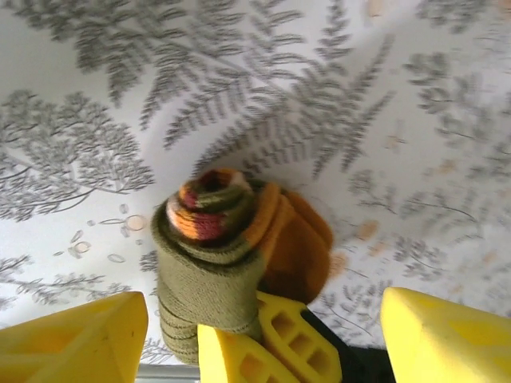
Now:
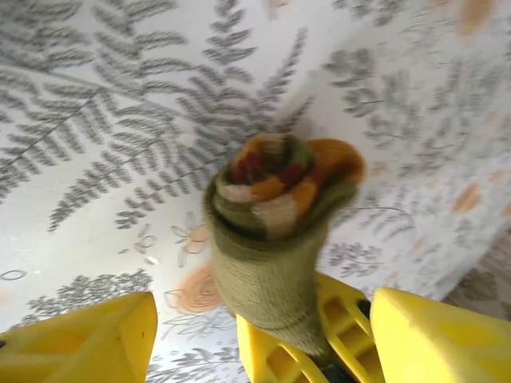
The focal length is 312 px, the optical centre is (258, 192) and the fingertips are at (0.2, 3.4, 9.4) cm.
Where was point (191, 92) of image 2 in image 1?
[301, 80]
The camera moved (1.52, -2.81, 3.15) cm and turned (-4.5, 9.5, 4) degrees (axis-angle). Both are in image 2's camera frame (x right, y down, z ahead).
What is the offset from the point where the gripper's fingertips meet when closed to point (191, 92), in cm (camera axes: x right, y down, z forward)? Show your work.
In image 1: (301, 80)
Lens distortion: small
Without the rotation = (301, 80) rotated by (4.5, -9.5, -4) degrees = (241, 51)
Disparity in x = 241 - 191 = 50 px
Pixels from centre = 241 - 258 = -17 px
Depth = (focal length · move right - pixels from centre · move ahead) / disparity = (312 · 1.52 - (-17) · 3.15) / 50 = (474.24 - (-53.55)) / 50 = 527.79 / 50 = 10.6 cm
Right of the camera = (x - centre x) · depth / focal length = (191 - 258) · 10.6 / 312 = -2.3 cm
Down from the camera = (y - centre y) · depth / focal length = (92 - 192) · 10.6 / 312 = -3.4 cm
From the fingertips = (right, down, depth) - fingertips = (-2.3, -3.4, 10.6) - (0.2, 3.4, 9.4) = (-2.5, -6.8, 1.2) cm
Between the fingers? no
